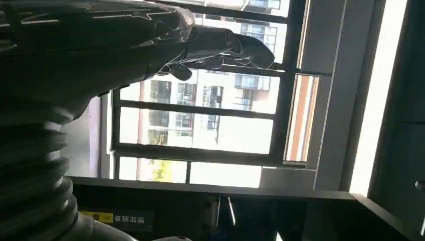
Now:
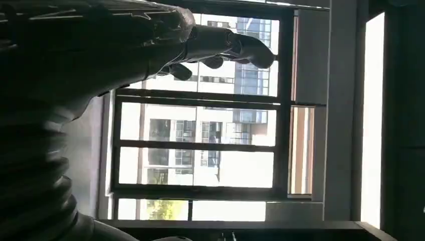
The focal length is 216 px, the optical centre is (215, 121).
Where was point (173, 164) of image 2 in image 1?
[173, 126]
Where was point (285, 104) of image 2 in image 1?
[290, 71]
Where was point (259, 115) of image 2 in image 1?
[262, 82]
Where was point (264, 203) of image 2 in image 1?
[260, 168]
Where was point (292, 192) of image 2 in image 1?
[288, 158]
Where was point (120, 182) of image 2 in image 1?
[121, 141]
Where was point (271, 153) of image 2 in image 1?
[271, 121]
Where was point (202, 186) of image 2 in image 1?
[201, 148]
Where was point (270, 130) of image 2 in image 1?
[272, 97]
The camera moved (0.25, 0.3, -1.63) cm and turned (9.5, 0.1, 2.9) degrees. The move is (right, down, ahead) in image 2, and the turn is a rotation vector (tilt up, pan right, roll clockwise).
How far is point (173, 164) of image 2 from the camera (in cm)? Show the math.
Same point in image 1: (173, 126)
Lens distortion: small
Without the rotation = (173, 126) rotated by (-9.5, -0.1, -2.9) degrees = (173, 164)
Shift in x = 173 - 173 = 0 px, too small to triangulate
Depth by eye ≈ 277.4 cm
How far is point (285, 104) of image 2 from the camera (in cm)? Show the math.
Same point in image 1: (290, 71)
Lens distortion: small
Without the rotation = (290, 71) rotated by (-9.5, -0.1, -2.9) degrees = (286, 104)
Shift in x = 286 - 285 = 1 px, too small to triangulate
Depth by eye ≈ 271.5 cm
